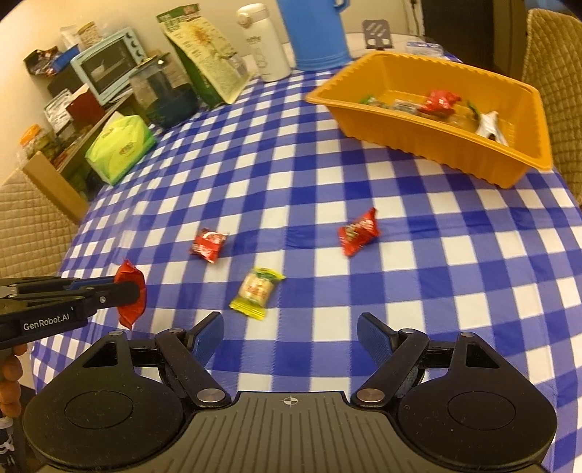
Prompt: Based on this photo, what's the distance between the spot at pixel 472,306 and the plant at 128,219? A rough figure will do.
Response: There isn't a plant in this view.

Prompt: Give the pixel coordinates of the partly filled orange tray.
Response: 418,142

Prompt: Can you see whether the spot at pixel 442,288 or the spot at pixel 302,100 is farther from the camera?
Response: the spot at pixel 302,100

Prompt: If I'm looking through this camera, how far away is the spot at pixel 194,241? A rough figure will do.
Response: ~11 in

